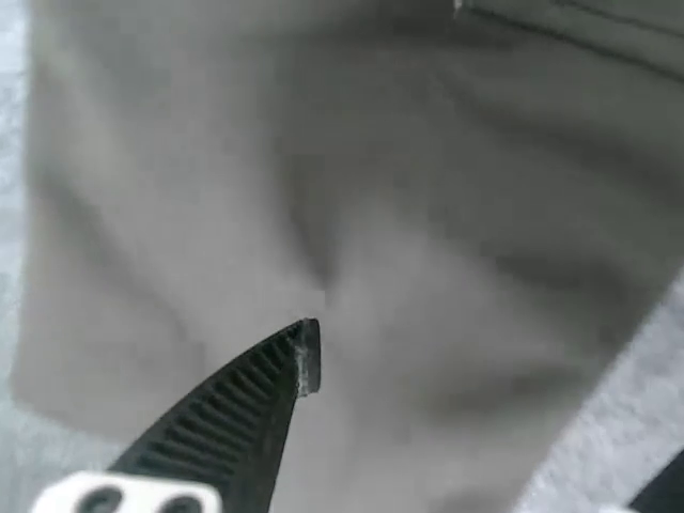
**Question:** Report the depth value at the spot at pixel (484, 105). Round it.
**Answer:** Looks like 5 in.

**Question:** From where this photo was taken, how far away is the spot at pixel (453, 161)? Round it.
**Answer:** 6 in.

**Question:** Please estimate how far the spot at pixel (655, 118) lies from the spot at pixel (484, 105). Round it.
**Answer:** About 2 in, straight-line.

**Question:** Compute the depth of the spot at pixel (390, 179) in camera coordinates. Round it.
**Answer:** That's 6 in.

